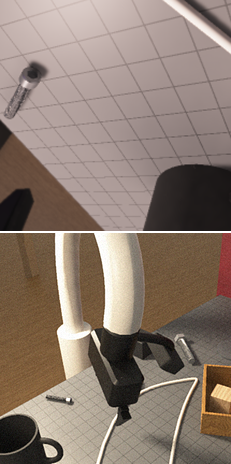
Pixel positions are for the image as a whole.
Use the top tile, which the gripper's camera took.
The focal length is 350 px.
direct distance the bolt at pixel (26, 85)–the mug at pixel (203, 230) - 6 inches
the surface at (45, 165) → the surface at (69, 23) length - 6 inches
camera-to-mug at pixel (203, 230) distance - 8 inches
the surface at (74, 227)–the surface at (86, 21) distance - 103 inches
